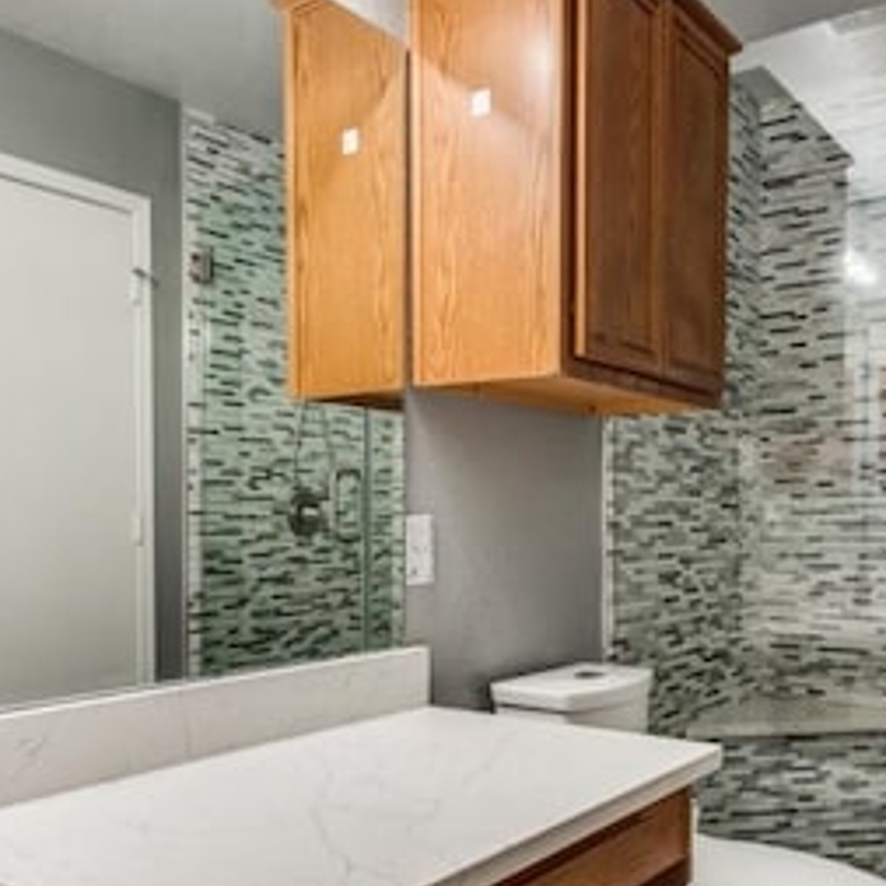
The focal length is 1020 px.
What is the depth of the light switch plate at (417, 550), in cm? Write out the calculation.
Edges: (418, 513), (419, 587)
Real span: about 13.3 cm
Apparent span = sqrt((419 - 418)^2 + (587 - 513)^2) = 74 px
Distance = focal length * real span / apparent span = 1020 * 13.3 / 74 = 183.3 cm
